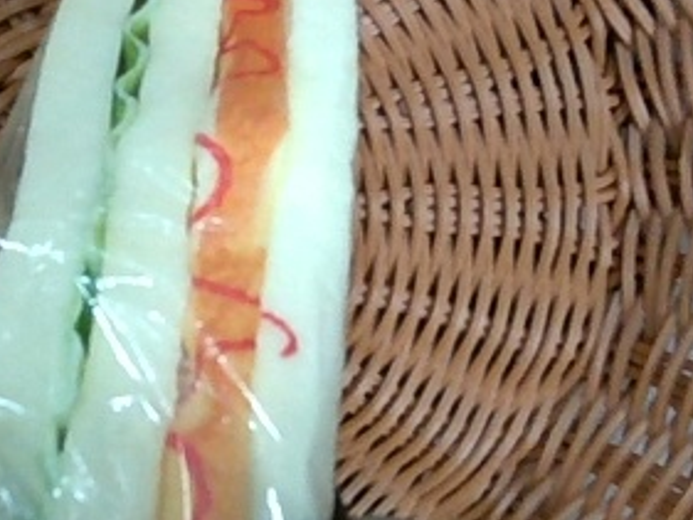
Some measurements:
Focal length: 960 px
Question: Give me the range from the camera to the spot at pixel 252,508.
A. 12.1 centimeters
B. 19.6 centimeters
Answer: A.

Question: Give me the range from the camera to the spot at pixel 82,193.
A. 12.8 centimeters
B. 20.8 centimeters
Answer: A.

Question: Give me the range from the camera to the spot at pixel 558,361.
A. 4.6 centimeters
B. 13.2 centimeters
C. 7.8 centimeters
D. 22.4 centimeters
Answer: D.

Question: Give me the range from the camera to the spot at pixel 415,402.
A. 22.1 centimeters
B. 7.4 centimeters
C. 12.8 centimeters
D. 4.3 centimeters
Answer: A.

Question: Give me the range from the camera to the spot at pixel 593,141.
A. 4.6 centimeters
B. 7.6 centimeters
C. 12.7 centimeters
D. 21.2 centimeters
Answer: D.

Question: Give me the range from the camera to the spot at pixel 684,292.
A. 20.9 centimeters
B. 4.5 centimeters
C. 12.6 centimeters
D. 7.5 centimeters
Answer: A.

